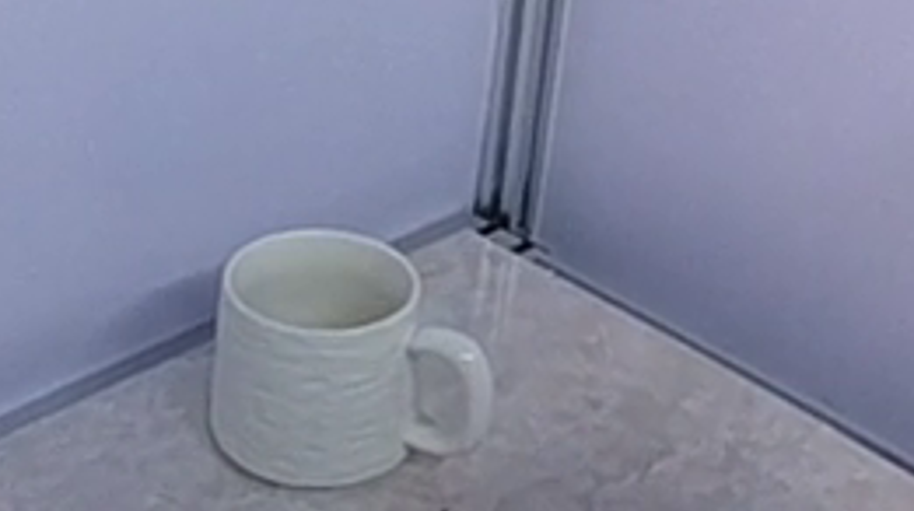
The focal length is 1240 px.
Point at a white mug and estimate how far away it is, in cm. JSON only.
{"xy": [316, 411], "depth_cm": 54.3}
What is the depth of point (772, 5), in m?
0.652
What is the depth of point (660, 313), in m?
0.799
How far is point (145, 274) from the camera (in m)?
0.653
